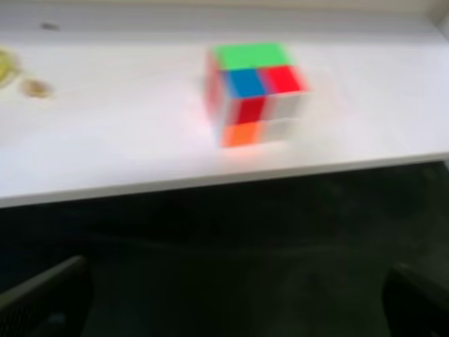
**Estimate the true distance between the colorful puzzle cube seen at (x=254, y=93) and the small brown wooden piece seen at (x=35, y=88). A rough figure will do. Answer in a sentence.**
The distance from the colorful puzzle cube seen at (x=254, y=93) to the small brown wooden piece seen at (x=35, y=88) is 16 cm.

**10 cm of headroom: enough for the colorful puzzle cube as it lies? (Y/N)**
Y

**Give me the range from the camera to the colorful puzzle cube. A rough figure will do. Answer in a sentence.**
From where the picture was taken, the colorful puzzle cube is about 18 cm away.

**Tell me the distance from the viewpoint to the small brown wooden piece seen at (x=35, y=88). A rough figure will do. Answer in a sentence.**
Along the camera's viewing axis, the small brown wooden piece seen at (x=35, y=88) is 22 cm out.

